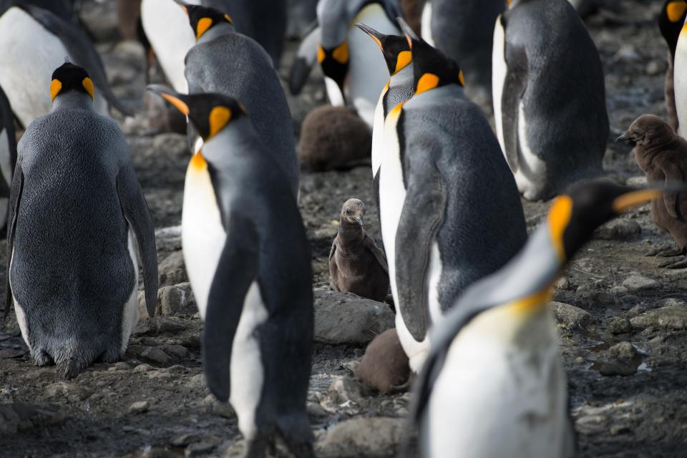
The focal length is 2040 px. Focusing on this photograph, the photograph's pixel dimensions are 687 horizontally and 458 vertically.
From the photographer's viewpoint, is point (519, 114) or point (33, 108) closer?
point (519, 114)

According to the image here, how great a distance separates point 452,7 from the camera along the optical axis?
18656 millimetres

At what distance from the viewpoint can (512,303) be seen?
5391 millimetres

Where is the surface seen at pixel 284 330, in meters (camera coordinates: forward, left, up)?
(6.49, 0.19, -0.32)

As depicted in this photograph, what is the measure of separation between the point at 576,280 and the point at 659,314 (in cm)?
159

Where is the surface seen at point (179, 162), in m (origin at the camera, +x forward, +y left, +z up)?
(16.83, 1.36, 0.55)

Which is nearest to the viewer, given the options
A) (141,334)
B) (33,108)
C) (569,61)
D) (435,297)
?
(435,297)

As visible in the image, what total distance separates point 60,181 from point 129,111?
8353 mm

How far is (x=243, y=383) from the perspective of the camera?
6.48 meters

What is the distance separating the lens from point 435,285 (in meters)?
7.54

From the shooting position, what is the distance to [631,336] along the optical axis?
342 inches

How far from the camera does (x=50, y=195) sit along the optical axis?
8.60 meters

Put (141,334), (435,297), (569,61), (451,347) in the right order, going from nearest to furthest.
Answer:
(451,347) < (435,297) < (141,334) < (569,61)

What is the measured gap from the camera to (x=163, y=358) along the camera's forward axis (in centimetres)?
890

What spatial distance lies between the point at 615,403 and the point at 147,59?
45.4 feet

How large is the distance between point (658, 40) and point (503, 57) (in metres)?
9.19

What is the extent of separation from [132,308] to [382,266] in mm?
1453

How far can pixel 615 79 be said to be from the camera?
19.6 m

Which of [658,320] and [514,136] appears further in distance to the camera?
[514,136]

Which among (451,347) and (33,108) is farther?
(33,108)

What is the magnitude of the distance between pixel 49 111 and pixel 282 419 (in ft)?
34.9

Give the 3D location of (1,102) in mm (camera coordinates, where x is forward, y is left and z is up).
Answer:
(13898, 2333, 862)

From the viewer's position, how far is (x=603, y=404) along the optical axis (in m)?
7.44
